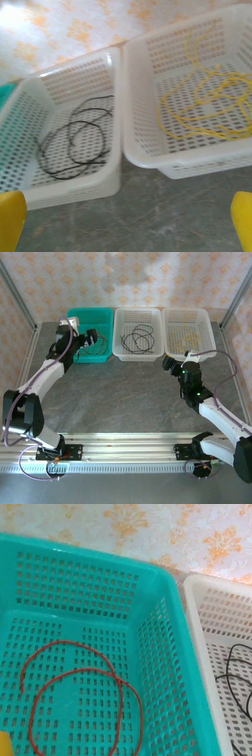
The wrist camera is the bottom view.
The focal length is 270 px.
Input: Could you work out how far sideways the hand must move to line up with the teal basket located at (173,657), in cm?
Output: 3.7 centimetres right
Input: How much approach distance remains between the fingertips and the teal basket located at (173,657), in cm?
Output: roughly 21.5 centimetres
